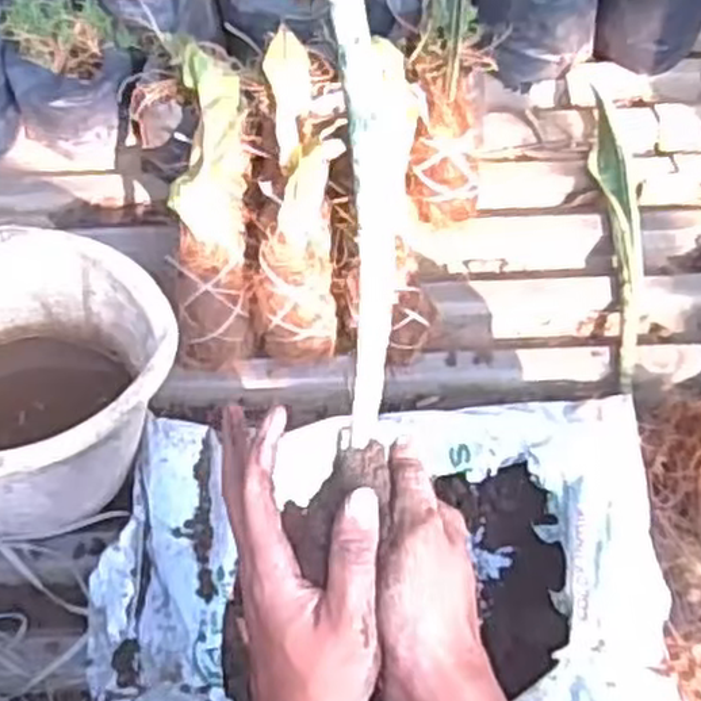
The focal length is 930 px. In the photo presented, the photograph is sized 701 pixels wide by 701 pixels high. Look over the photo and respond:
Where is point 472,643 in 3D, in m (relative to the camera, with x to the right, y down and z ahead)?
(0.057, 0.136, 0.458)

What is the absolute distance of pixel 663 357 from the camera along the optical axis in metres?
0.874

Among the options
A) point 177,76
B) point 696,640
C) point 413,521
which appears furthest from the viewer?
point 177,76

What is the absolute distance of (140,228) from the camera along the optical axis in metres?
0.956

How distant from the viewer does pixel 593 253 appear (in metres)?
0.958

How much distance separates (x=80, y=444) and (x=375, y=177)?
0.331 metres

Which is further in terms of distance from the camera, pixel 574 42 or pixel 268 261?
pixel 574 42

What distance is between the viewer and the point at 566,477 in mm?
743

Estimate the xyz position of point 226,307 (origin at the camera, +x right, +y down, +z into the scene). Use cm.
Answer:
(-11.2, -4.0, 84.5)

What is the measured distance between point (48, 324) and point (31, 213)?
0.769ft

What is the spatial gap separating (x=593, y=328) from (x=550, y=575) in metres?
0.259

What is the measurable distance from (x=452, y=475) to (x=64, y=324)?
355 millimetres

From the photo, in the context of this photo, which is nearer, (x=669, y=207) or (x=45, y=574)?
(x=45, y=574)

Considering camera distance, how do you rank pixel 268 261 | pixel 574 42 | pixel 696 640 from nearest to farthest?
pixel 696 640, pixel 268 261, pixel 574 42

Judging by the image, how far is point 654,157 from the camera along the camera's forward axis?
3.286 feet

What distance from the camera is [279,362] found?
867 millimetres

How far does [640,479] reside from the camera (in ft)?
2.516

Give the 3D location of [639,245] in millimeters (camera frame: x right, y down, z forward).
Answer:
(289, -106, 931)

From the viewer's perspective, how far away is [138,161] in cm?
103.6

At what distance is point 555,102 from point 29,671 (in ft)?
2.661

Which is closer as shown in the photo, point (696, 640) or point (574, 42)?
point (696, 640)

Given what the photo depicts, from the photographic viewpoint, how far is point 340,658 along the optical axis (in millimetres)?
448

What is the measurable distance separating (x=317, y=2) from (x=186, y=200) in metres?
0.313
